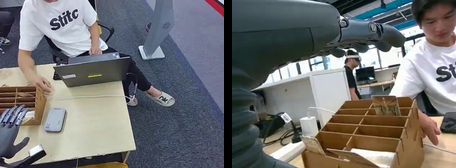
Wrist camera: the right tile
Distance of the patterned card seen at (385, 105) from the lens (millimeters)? Depth: 303 millimeters.
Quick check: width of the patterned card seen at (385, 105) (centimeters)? That'd be about 5.1 centimeters.
